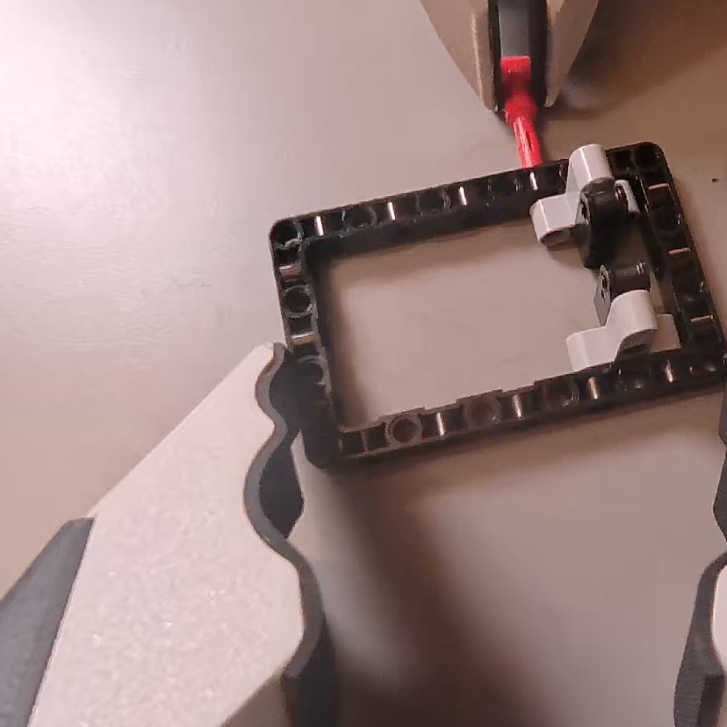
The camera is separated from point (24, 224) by 185 millimetres.
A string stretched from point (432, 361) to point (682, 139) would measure 80 millimetres.
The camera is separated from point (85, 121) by 191 millimetres.
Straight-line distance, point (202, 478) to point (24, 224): 110 millimetres.
